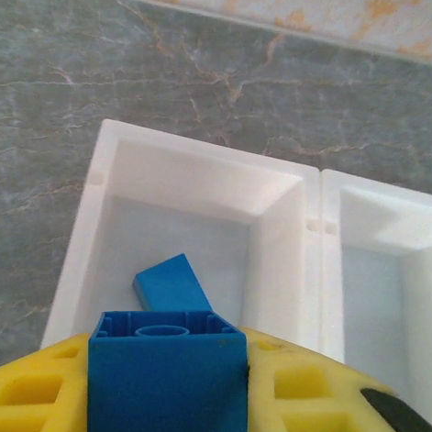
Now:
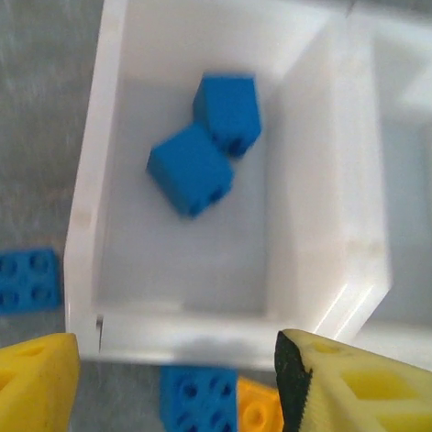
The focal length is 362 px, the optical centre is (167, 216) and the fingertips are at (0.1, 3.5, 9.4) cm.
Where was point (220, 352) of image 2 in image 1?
out of view
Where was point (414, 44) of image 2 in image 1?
[383, 200]
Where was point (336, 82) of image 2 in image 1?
[305, 233]
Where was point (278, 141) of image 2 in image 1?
[256, 262]
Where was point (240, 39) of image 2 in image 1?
[222, 182]
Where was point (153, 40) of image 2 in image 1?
[140, 176]
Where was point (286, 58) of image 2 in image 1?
[265, 198]
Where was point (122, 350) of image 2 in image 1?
out of view
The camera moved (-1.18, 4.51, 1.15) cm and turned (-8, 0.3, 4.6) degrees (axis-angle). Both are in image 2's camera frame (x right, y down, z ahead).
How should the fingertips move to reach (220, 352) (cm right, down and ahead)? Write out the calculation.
In image 1: out of view, so can't triangulate
Estimated depth ~ 17.5 cm
Right of the camera = (x - centre x) * depth / focal length = (220 - 167) * 17.5 / 362 = 2.6 cm
Down from the camera = (y - centre y) * depth / focal length = (352 - 216) * 17.5 / 362 = 6.6 cm
Offset = (right, down, depth) - fingertips = (2.6, 6.6, 17.5) - (0.1, 3.5, 9.4) = (2.5, 3.1, 8.1) cm
Between the fingers? no
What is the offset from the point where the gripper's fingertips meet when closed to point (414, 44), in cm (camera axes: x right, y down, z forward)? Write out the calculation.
In image 1: (383, 200)
Lens distortion: small
Without the rotation = (383, 200) rotated by (8, -0.3, -4.6) degrees = (381, 131)
Disparity in y = 131 - 44 = 87 px
Pixels from centre = 131 - 216 = -85 px
Depth = (focal length * move down - pixels from centre * move ahead) / disparity = (362 * 4.51 - (-85) * 1.15) / 87 = (1632.62 - (-97.75)) / 87 = 1730.37 / 87 = 19.9 cm
Right of the camera ~ 13.7 cm
Down from the camera ~ -9.6 cm
Offset = (right, down, depth) - fingertips = (13.7, -9.6, 19.9) - (0.1, 3.5, 9.4) = (13.6, -13.1, 10.5) cm
Between the fingers? no
